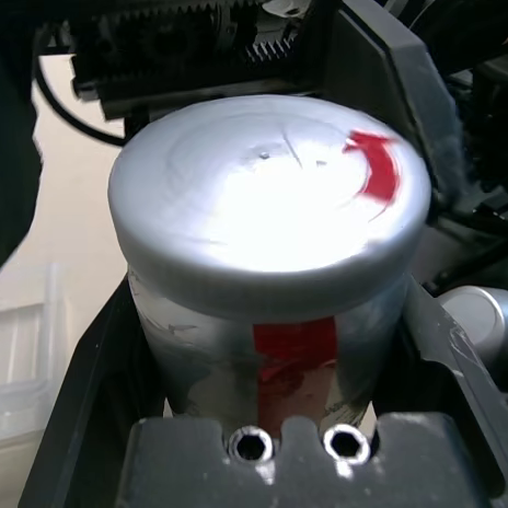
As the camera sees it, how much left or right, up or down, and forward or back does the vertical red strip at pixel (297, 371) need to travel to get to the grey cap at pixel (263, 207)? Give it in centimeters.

left 0.7 cm; up 3.0 cm; back 0.5 cm

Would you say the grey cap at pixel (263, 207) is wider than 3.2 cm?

yes

